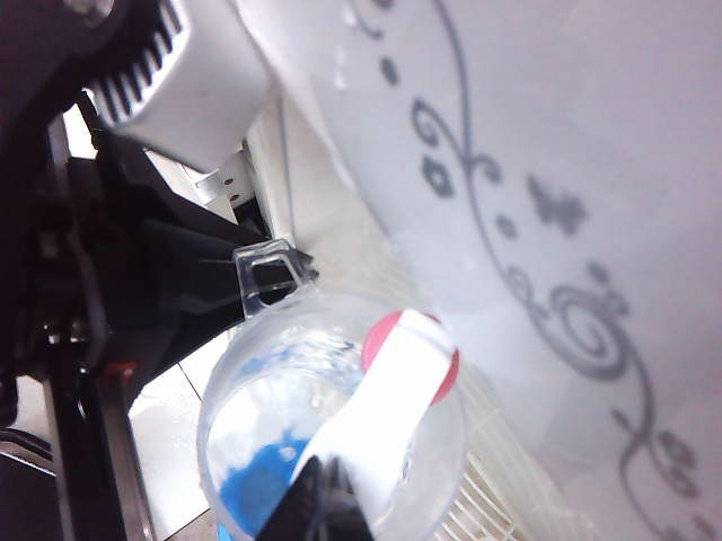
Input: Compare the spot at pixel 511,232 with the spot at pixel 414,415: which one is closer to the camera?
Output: the spot at pixel 511,232
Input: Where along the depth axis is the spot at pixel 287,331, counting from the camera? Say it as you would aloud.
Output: six inches
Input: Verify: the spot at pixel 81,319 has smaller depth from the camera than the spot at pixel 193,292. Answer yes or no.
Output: yes
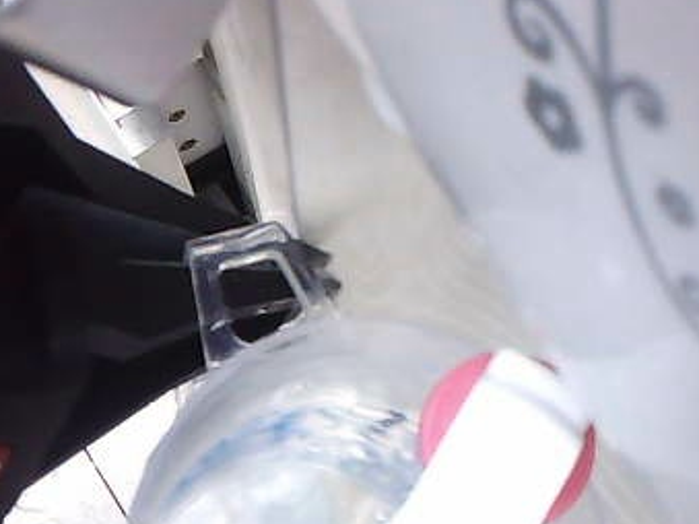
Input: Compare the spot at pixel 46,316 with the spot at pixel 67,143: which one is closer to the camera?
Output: the spot at pixel 46,316
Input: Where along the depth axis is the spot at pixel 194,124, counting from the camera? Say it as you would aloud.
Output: seventeen inches
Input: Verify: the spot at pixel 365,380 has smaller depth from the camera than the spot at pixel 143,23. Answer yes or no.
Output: no
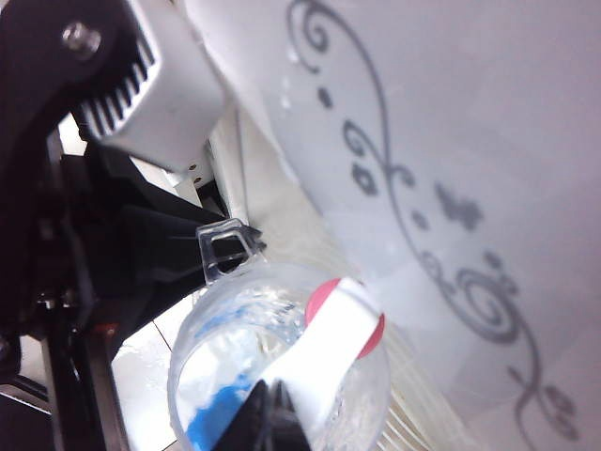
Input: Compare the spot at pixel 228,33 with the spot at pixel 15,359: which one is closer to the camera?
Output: the spot at pixel 228,33
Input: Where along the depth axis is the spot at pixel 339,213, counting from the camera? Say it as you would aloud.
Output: four inches
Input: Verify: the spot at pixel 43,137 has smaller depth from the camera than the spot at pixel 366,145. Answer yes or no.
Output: no
